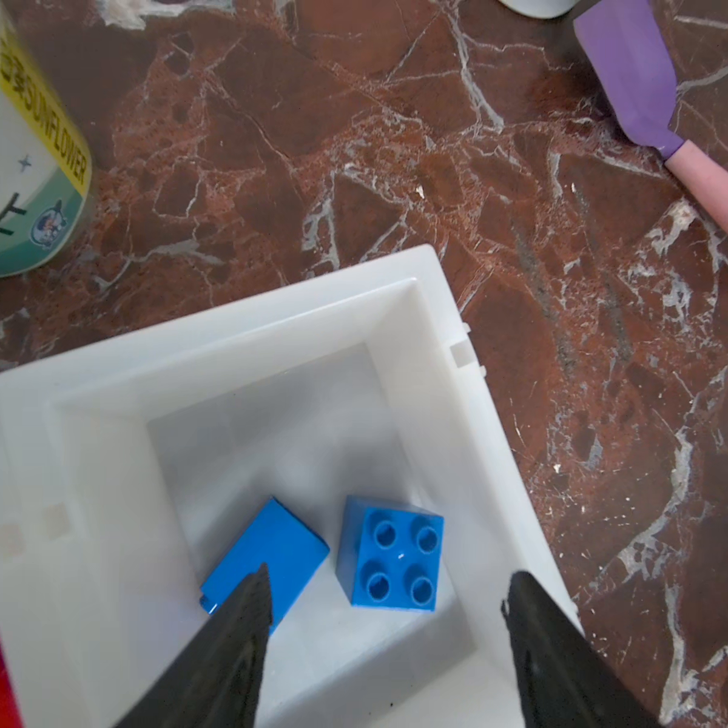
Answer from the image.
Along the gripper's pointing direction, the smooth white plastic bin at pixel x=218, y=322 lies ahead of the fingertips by 4 centimetres.
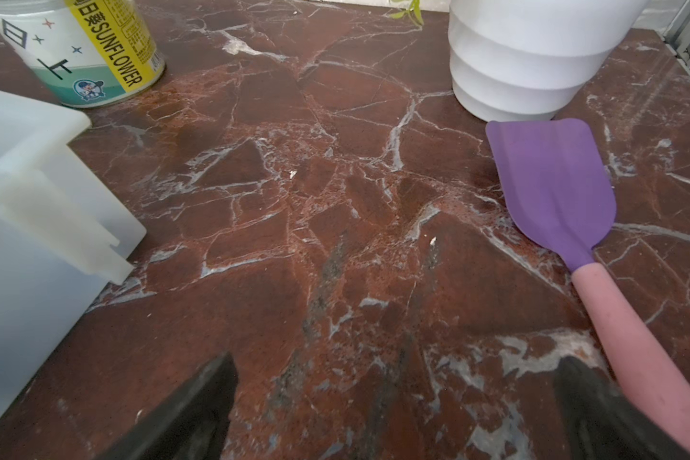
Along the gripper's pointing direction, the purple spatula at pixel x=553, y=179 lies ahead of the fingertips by 12 centimetres.
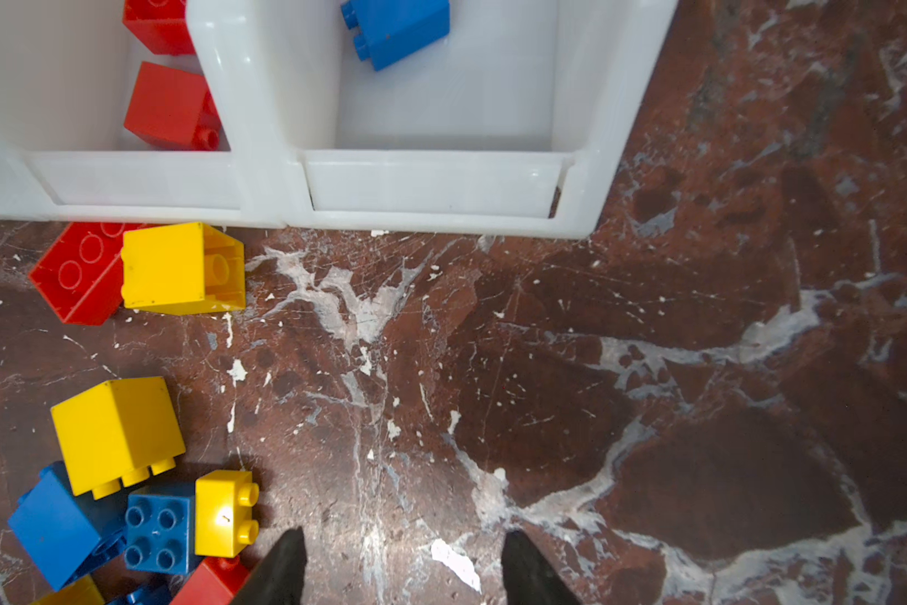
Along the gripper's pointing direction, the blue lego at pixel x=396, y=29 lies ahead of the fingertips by 14 centimetres.
